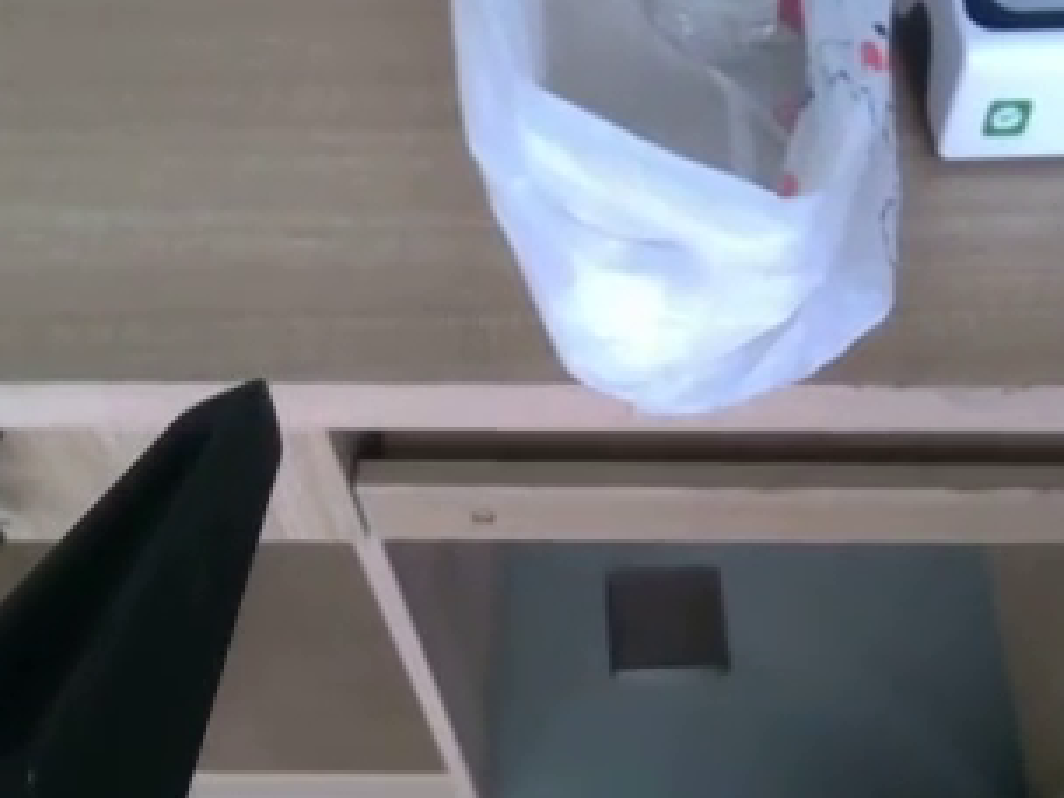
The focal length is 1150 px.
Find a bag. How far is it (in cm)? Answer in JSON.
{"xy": [691, 180], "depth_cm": 31.8}
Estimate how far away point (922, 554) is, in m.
1.172
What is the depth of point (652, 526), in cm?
53.6
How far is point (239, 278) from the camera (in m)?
0.440
